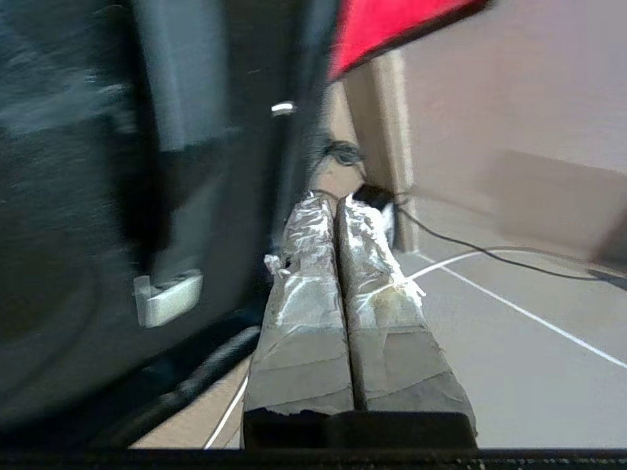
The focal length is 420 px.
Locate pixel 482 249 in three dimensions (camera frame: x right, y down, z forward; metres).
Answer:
(0.246, 0.021, 0.624)

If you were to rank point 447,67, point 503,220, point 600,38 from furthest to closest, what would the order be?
point 503,220
point 447,67
point 600,38

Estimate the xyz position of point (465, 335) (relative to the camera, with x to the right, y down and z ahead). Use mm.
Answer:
(259, 173, 728)

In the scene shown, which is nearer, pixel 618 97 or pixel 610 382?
pixel 618 97

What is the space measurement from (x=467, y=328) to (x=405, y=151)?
0.35m

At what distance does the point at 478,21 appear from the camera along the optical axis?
0.35m

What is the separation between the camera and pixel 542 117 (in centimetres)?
38.2

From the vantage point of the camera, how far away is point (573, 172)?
16.06 inches

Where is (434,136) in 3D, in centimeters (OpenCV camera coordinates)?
(13.9, -11.5, 49.3)

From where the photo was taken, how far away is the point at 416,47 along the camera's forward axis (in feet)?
1.34

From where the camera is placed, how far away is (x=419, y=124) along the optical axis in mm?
495

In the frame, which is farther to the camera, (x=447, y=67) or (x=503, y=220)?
(x=503, y=220)

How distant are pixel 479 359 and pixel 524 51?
52.4cm

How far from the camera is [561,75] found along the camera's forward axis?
0.34 meters

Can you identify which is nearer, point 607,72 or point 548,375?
point 607,72

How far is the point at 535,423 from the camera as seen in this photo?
2.176ft

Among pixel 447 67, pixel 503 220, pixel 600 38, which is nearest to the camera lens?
pixel 600 38

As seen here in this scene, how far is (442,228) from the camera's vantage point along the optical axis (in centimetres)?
64.9

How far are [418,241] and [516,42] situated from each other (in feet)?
1.42

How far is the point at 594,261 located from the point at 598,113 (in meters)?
0.21

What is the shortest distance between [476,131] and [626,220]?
0.540 feet

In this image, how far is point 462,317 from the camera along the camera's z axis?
0.74 meters

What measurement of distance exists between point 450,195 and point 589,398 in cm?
39.7
